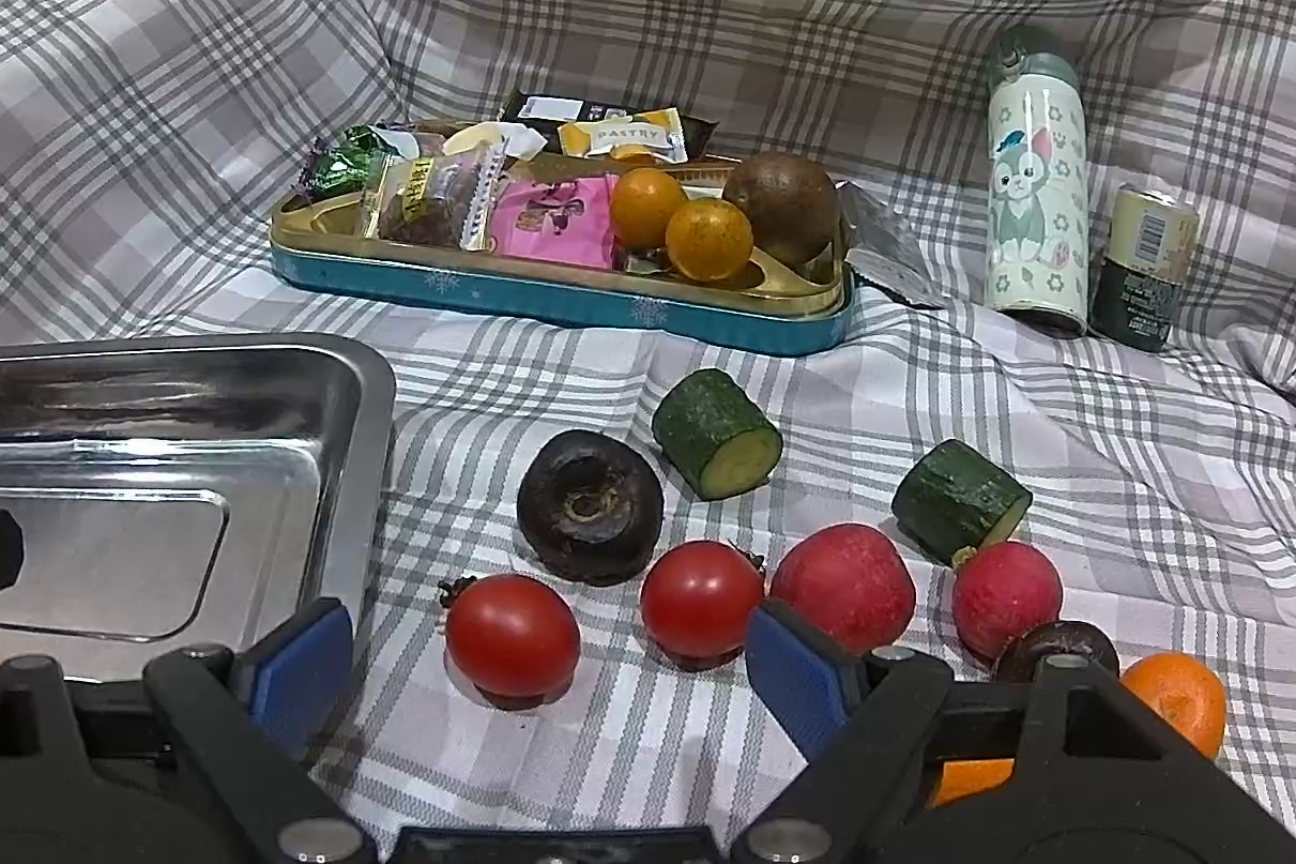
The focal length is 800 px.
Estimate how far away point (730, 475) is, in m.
0.268
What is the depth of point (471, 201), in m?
0.366
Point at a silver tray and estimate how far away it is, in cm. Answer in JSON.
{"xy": [192, 489], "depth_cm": 26.5}
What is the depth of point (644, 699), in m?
0.206
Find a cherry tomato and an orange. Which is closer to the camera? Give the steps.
Cherry tomato: at (702, 591), depth ≈ 20.7 cm
Orange: at (709, 238), depth ≈ 32.6 cm
Comparison: 20.7 < 32.6
Closer to the camera: cherry tomato
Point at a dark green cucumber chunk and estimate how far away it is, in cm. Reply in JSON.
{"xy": [720, 441], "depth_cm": 25.7}
